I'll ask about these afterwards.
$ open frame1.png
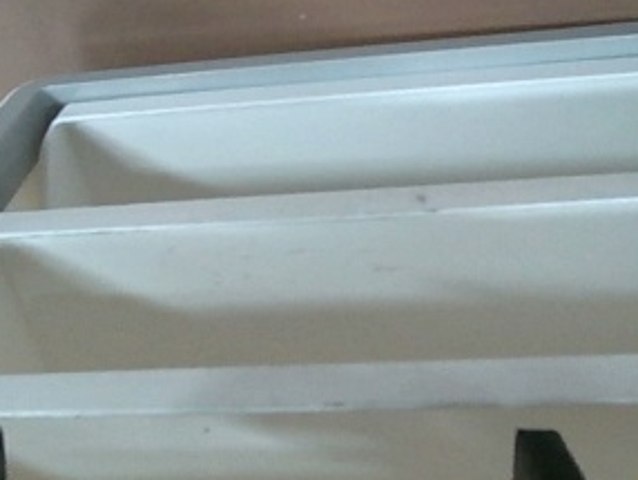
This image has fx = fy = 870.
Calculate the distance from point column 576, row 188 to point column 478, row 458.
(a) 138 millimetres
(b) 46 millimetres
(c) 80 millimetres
(c) 80 millimetres
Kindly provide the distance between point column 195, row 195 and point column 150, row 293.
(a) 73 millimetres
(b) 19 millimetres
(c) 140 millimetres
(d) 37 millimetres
(a) 73 millimetres
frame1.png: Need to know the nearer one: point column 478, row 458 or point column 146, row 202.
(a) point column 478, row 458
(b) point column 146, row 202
(a) point column 478, row 458
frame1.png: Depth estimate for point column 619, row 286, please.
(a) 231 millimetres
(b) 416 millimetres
(a) 231 millimetres
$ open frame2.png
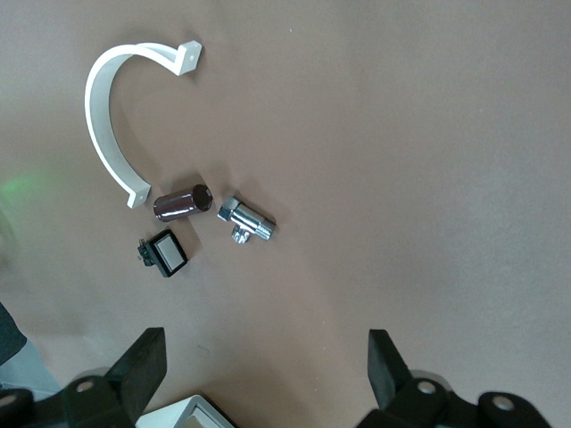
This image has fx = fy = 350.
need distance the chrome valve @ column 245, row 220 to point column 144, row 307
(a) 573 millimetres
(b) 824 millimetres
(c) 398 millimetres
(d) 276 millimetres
(d) 276 millimetres
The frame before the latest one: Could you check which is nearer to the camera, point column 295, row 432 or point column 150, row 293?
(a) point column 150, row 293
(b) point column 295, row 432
(b) point column 295, row 432
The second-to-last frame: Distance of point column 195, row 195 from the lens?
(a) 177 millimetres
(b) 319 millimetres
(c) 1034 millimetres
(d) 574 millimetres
(b) 319 millimetres
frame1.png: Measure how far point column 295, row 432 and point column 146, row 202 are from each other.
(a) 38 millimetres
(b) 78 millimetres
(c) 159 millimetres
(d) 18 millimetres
(c) 159 millimetres
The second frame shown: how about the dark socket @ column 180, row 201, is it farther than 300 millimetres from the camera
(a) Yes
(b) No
(a) Yes
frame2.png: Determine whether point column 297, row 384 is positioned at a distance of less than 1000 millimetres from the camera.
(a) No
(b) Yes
(b) Yes
